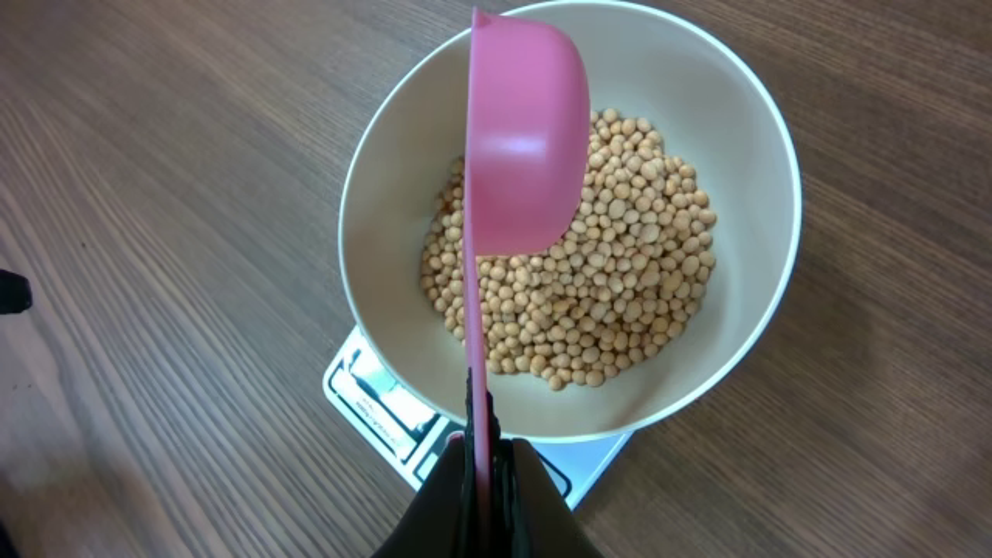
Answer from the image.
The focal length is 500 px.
[request] What translation, sideways and vertical only, points the jaws at the pink scoop (cm)? A rough figure will do. Format: JSON Use signs: + is right and up.
[reply] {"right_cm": 1, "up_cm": 6}
[request] What does the arm have to do, in the gripper's frame, to bring its fingertips to the white bowl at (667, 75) (cm)? A rough figure will do. Format: JSON Use signs: + is right and up and forward.
[reply] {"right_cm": 7, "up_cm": 6, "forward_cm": 14}
[request] Tell me how far the end effector's fingertips are from the white kitchen scale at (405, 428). Give it in cm. A rough figure will do. Format: JSON
[reply] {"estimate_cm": 19}
[request] What forward advance puts the fingertips level with the pink scoop (cm)? A rough figure will do. Format: JSON
[reply] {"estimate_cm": 4}
